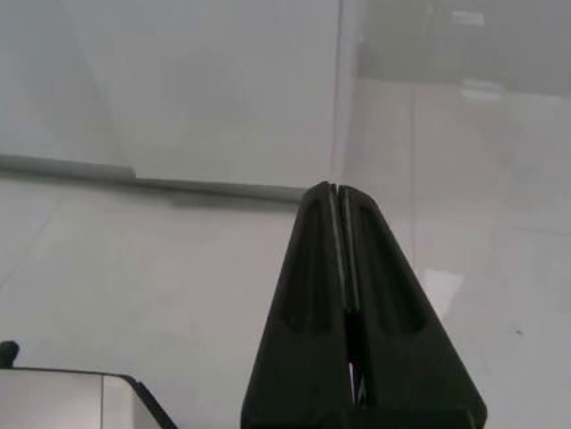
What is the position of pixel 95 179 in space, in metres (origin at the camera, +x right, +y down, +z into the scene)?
(-0.449, -0.083, 1.040)

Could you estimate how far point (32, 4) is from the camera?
666 mm

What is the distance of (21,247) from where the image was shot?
0.926m

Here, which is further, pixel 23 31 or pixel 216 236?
pixel 216 236

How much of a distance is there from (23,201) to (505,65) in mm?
1282

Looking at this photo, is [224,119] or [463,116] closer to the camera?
[224,119]

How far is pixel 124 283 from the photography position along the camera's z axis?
2.812 ft

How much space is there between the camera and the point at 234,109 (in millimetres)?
767

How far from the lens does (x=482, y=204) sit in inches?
37.39

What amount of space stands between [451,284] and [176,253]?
1.810 ft

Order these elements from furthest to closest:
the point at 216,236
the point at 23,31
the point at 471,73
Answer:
the point at 471,73 > the point at 216,236 > the point at 23,31

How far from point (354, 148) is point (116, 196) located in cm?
57.6

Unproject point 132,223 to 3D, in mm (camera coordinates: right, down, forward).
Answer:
(-331, 19, 952)

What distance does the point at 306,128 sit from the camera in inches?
30.47

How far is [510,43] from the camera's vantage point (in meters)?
1.129

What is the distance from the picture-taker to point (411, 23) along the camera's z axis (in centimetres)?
112.8

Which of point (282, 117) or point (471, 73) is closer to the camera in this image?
point (282, 117)

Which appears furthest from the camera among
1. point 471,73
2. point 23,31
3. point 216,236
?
point 471,73

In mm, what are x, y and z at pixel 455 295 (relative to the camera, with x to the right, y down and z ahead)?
(324, 154, 811)

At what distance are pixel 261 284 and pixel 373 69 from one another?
75.1cm

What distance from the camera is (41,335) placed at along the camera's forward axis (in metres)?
0.795

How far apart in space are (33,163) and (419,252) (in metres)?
0.897

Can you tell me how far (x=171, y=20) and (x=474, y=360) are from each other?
2.421ft
